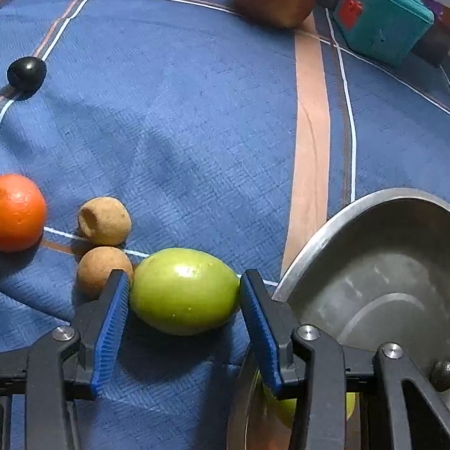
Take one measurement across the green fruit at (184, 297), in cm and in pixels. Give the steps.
True size: about 3.8 cm
Opposite edges: (181, 336), (188, 248)
Size in pixels = sqrt((188 - 181)^2 + (336 - 248)^2) = 88 px
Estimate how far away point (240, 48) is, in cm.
20.7
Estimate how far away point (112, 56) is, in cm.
19.5
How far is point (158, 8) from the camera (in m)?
0.222
